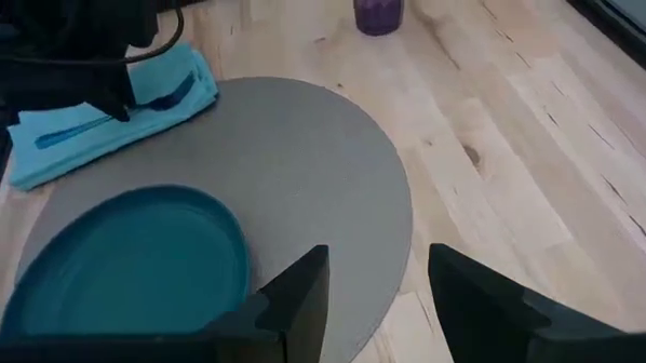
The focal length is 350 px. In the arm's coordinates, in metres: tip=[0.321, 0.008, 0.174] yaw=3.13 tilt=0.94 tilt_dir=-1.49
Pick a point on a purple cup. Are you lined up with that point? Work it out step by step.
Purple cup: pixel (369, 17)
Going straight down, the gripper lands at: (387, 353)
Offset right in the image ≈ 0.004 m
Offset up in the image ≈ 0.386 m
Image right, in the arm's axes = (cos(yaw), sin(yaw)) = (cos(3.13), sin(3.13)) = (-1.000, 0.012)
Image up, in the arm's axes = (-sin(yaw), cos(yaw)) = (-0.012, -1.000)
Move = offset right × image right + offset up × image up = 0.004 × (-1.000, 0.012) + 0.386 × (-0.012, -1.000) = (-0.009, -0.386) m
New position = tip + move = (0.321, 0.008) + (-0.009, -0.386) = (0.312, -0.378) m
Length of the move = √((-0.009)² + (-0.386)²) = 0.386 m
Lined up (within 0.02 m)? 0.386 ≥ 0.02, so no
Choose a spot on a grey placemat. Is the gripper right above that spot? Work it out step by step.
Grey placemat: pixel (285, 151)
Going straight down, the gripper lands at: (387, 353)
Offset right in the image ≈ -0.094 m
Offset up in the image ≈ 0.197 m
Image right, in the arm's axes = (cos(yaw), sin(yaw)) = (cos(3.13), sin(3.13)) = (-1.000, 0.012)
Image up, in the arm's axes = (-sin(yaw), cos(yaw)) = (-0.012, -1.000)
Move = offset right × image right + offset up × image up = -0.094 × (-1.000, 0.012) + 0.197 × (-0.012, -1.000) = (0.092, -0.198) m
New position = tip + move = (0.321, 0.008) + (0.092, -0.198) = (0.413, -0.190) m
Length of the move = √(0.092² + (-0.198)²) = 0.218 m
Lined up (within 0.02 m)? 0.218 ≥ 0.02, so no
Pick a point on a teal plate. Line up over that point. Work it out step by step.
Teal plate: pixel (139, 271)
Going straight down, the gripper lands at: (387, 353)
Offset right in the image ≈ -0.210 m
Offset up in the image ≈ 0.065 m
Image right, in the arm's axes = (cos(yaw), sin(yaw)) = (cos(3.13), sin(3.13)) = (-1.000, 0.012)
Image up, in the arm's axes = (-sin(yaw), cos(yaw)) = (-0.012, -1.000)
Move = offset right × image right + offset up × image up = -0.210 × (-1.000, 0.012) + 0.065 × (-0.012, -1.000) = (0.209, -0.068) m
New position = tip + move = (0.321, 0.008) + (0.209, -0.068) = (0.530, -0.060) m
Length of the move = √(0.209² + (-0.068)²) = 0.220 m
Lined up already (within 0.02 m)? 0.220 ≥ 0.02, so no
